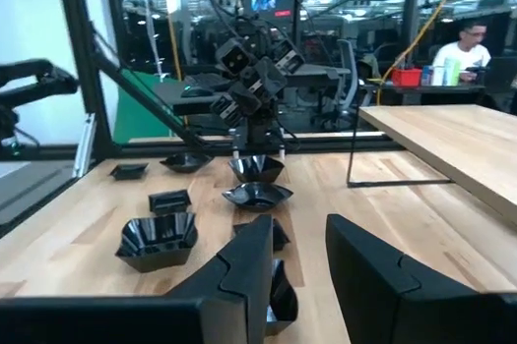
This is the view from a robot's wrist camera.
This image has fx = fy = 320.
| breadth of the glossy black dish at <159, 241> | 9 centimeters |
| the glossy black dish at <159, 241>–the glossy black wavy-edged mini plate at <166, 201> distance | 11 centimeters |
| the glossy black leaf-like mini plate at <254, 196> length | 10 centimeters |
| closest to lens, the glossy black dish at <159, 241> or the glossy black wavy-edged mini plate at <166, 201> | the glossy black dish |
